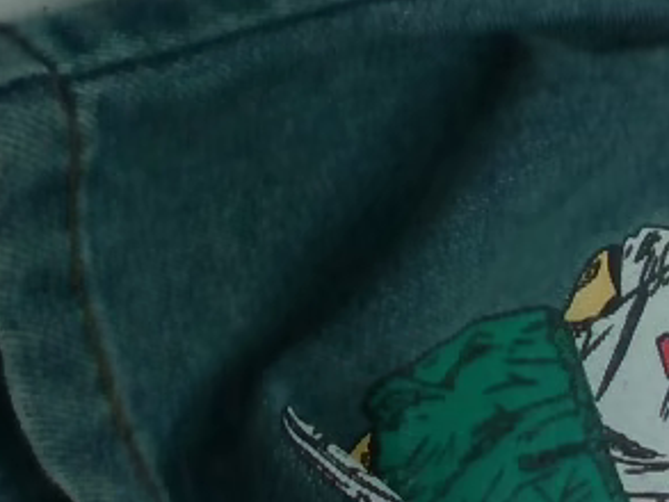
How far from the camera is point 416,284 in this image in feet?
0.746

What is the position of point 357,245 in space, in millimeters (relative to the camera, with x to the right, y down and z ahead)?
(4, -1, 224)

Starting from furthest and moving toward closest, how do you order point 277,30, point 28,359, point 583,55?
1. point 583,55
2. point 277,30
3. point 28,359

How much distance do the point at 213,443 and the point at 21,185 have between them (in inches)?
1.87

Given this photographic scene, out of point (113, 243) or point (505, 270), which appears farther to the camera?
point (505, 270)

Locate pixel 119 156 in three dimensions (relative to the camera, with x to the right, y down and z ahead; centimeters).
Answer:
(-3.0, -1.3, 19.3)

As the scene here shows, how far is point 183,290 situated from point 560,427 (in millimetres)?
78

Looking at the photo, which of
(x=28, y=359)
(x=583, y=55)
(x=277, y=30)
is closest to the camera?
(x=28, y=359)

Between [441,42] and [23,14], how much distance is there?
7.6cm

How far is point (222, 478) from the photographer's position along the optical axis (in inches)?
7.68

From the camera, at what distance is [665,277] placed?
0.270 meters

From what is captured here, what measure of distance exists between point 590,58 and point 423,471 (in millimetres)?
83

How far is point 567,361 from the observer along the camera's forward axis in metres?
0.249

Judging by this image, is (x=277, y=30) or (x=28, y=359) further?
(x=277, y=30)

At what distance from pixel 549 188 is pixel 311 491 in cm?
8.0

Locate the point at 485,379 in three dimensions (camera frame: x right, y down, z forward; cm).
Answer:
(2.5, 2.2, 23.5)

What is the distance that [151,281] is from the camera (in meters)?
0.198

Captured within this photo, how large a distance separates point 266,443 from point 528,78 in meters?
0.087

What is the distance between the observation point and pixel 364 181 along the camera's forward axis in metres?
0.229

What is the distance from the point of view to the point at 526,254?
244 mm

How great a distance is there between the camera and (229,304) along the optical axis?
206 millimetres

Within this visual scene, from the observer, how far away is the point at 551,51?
25.4 centimetres

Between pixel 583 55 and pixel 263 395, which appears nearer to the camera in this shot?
pixel 263 395
